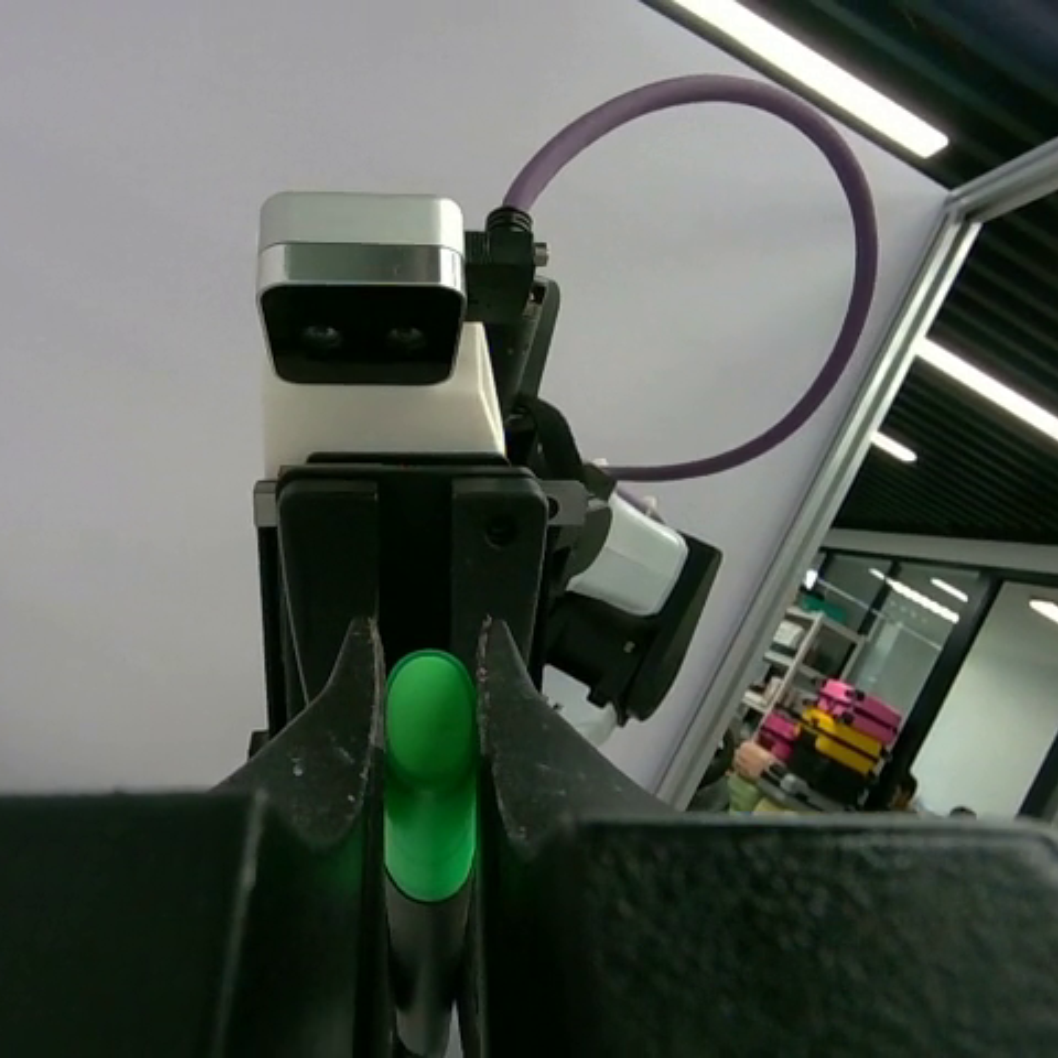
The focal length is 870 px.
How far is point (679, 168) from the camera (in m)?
0.815
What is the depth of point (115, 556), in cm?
79.1
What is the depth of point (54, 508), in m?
0.783
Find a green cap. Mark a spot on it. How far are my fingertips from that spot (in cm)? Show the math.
Where the fingertips would meet: at (434, 640), depth ≈ 14.9 cm
Green cap: at (428, 799), depth ≈ 12.8 cm
Forward = object depth - fingertip depth = 12.8 - 14.9 = -2.1 cm
Right of the fingertips ≈ -0.1 cm
Down from the fingertips ≈ 2.1 cm
Straight-line distance = sqrt(forward^2 + right^2 + down^2) = sqrt((-2.1)^2 + (-0.1)^2 + 2.1^2) = 3.0 cm
